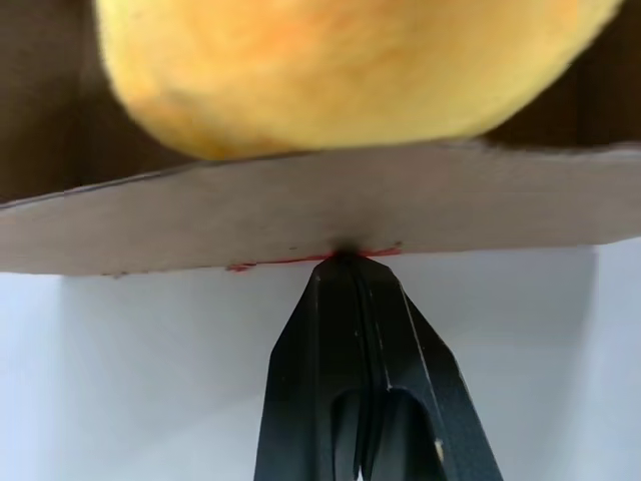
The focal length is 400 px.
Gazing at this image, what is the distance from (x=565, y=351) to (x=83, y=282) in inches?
5.61

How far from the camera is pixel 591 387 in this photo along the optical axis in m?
0.098

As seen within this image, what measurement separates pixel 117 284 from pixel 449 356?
0.103 m

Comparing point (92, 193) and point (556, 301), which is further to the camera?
point (556, 301)

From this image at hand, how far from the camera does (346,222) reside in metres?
0.069

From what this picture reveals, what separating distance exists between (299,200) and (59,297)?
0.113m

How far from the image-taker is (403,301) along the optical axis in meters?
0.072

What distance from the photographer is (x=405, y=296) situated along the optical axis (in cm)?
7.3

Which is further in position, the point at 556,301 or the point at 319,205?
the point at 556,301

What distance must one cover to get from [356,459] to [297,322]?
0.024 metres

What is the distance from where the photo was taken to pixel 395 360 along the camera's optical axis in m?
0.061

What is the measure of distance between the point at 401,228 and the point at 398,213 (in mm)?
12

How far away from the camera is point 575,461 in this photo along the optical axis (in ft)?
0.310

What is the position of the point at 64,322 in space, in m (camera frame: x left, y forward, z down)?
(0.083, 0.126, 0.026)

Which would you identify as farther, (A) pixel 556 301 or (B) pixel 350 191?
(A) pixel 556 301

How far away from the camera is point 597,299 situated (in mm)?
102

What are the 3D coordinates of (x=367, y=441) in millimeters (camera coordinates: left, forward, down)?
(-7, 62, 31)

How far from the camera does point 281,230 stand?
0.243 ft

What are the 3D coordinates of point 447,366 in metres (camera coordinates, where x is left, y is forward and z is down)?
(-0.020, 0.062, 0.020)

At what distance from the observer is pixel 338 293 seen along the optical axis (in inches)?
2.79
